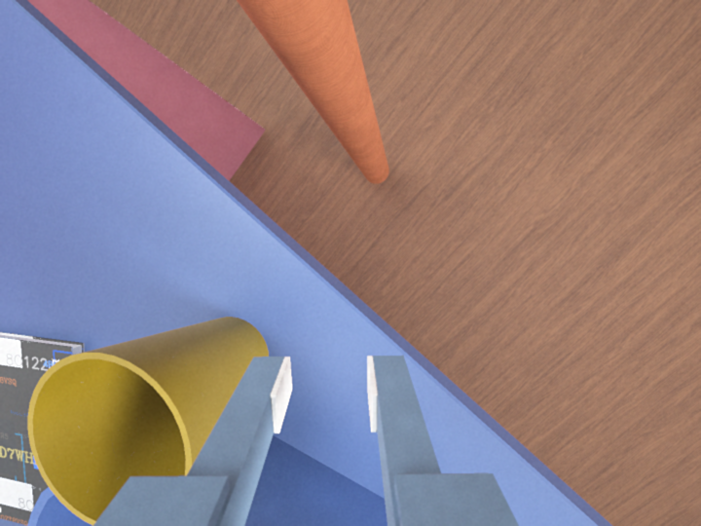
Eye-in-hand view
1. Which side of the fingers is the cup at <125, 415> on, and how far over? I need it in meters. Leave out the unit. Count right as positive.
-0.129
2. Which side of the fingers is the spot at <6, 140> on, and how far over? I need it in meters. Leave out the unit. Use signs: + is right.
-0.285
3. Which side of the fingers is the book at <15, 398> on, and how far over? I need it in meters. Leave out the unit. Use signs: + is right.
-0.294
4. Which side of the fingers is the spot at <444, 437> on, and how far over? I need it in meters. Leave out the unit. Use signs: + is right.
0.077
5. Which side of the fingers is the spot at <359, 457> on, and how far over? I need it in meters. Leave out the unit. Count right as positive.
0.016
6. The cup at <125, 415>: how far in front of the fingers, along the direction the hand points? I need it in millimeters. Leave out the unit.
40
